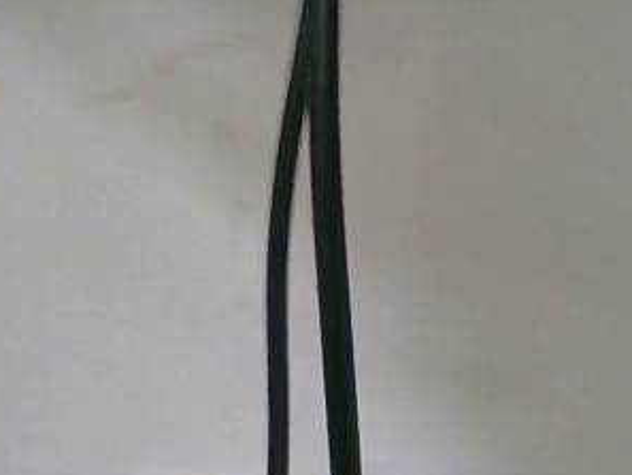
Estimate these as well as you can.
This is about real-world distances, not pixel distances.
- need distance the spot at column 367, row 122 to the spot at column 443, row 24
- 24 mm
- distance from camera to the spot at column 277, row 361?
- 186 mm
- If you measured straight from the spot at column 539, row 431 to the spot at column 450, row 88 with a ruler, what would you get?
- 72 mm
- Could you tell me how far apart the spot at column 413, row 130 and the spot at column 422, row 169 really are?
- 8 mm
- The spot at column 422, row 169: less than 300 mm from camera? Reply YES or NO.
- YES
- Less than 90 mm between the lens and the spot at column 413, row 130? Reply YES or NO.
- NO
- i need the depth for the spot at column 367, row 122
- 174 mm
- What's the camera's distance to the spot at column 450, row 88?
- 167 mm
